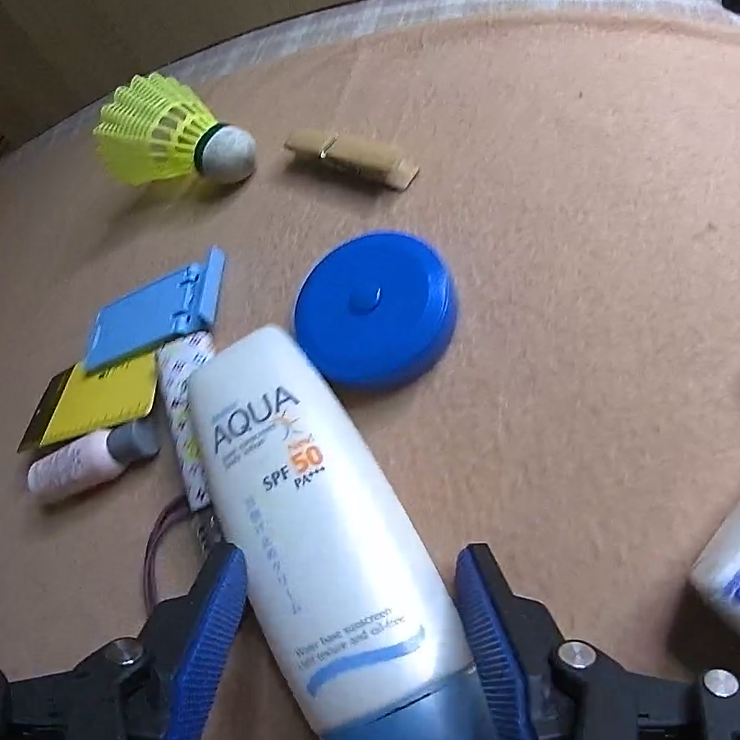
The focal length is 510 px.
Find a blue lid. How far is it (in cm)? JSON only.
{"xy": [375, 308], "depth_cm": 14.4}
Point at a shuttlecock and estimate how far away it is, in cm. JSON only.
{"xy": [156, 130], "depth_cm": 19.2}
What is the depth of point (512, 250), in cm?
14.3
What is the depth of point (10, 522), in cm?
23.1
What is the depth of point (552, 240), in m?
0.138
